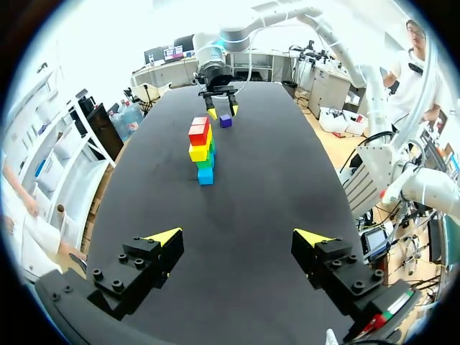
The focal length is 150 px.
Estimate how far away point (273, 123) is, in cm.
49.1
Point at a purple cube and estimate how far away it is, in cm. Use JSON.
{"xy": [226, 118], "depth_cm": 45.7}
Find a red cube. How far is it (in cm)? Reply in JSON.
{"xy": [198, 131], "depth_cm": 28.1}
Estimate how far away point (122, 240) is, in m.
0.261
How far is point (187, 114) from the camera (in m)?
0.544
